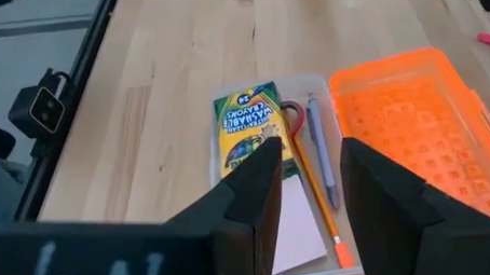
Q: How far is the green-and-yellow crayon box @ (246, 126) displaced sideways from the gripper fingers in meters? A rough figure will do.
A: left: 0.04 metres
Q: What distance lies between the pen @ (324, 165) and the tips of the gripper in meters? A rough figure will do.
A: 0.26 metres
Q: How far into the scene is the green-and-yellow crayon box @ (246, 126), counting from the camera in meters? A rough figure will do.
A: 0.35 metres
